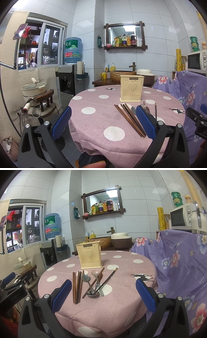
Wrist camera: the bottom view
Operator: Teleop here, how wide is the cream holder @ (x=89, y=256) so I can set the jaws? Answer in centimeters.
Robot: 13.2
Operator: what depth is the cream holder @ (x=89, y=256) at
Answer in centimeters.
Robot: 45.6
